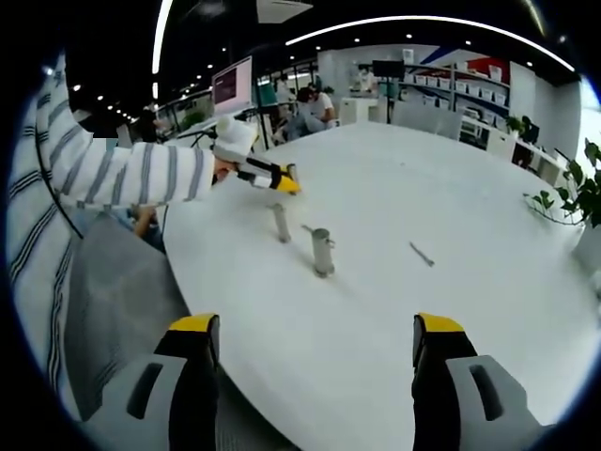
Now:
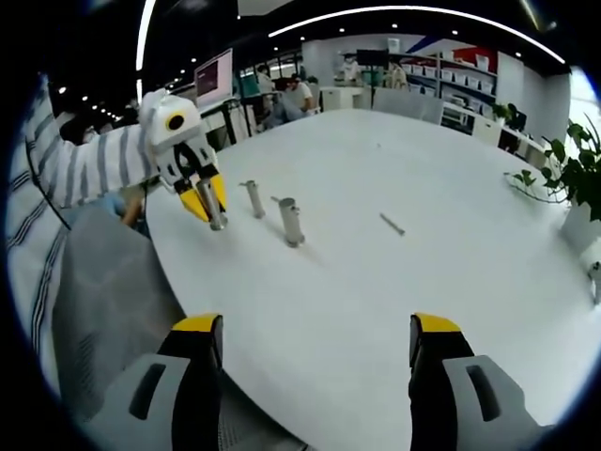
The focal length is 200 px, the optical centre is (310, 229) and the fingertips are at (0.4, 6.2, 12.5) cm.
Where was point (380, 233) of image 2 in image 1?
[409, 264]
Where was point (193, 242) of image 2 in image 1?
[214, 261]
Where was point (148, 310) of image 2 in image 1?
[160, 322]
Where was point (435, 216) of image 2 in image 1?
[460, 244]
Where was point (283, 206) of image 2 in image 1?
[316, 237]
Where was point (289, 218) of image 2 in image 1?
[322, 250]
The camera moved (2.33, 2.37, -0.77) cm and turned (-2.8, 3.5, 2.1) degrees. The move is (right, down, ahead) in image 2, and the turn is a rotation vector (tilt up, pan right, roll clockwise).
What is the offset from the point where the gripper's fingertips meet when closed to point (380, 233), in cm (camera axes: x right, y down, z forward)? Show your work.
Same point in image 1: (409, 264)
Lens distortion: too large to triangulate
Estimated depth ~ 26.4 cm
Right of the camera ~ 9.6 cm
Down from the camera ~ 0.5 cm
Offset = (right, down, depth) - fingertips = (9.6, 0.5, 26.4) - (0.4, 6.2, 12.5) = (9.2, -5.7, 13.9) cm
Between the fingers? no
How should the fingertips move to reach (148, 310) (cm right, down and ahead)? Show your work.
Same point in image 1: (160, 322)
Lens distortion: too large to triangulate
Estimated depth ~ 18.0 cm
Right of the camera ~ -21.0 cm
Down from the camera ~ 10.5 cm
Offset = (right, down, depth) - fingertips = (-21.0, 10.5, 18.0) - (0.4, 6.2, 12.5) = (-21.4, 4.3, 5.5) cm
Between the fingers? no
